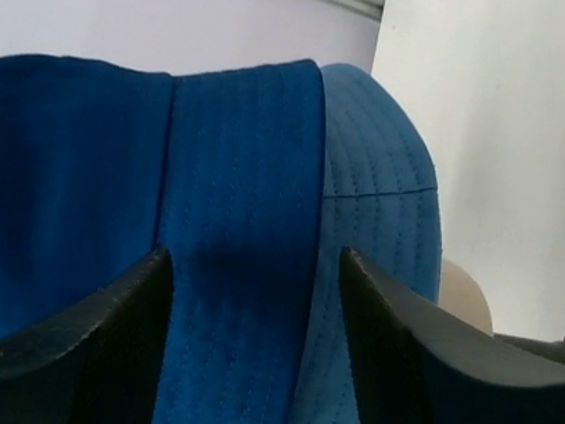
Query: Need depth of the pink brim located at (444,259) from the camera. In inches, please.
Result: I can't see the pink brim here.
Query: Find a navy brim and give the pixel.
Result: (230,215)
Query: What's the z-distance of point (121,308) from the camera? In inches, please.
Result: 3.9 inches
